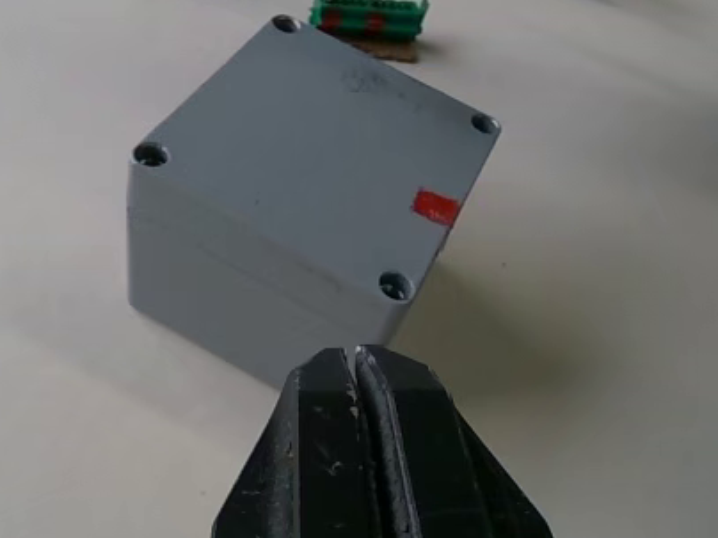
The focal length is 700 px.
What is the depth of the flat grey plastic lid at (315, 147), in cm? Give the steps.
Real size ≈ 6.9 cm
Edges: (202, 88), (451, 218)
Size in the image = sqrt((451 - 202)^2 + (218 - 88)^2) = 281 px
Distance = focal length * real size / size in the image = 700 * 6.9 / 281 = 17.2 cm
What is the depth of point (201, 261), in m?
0.171
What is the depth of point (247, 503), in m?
0.068
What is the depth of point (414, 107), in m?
0.189
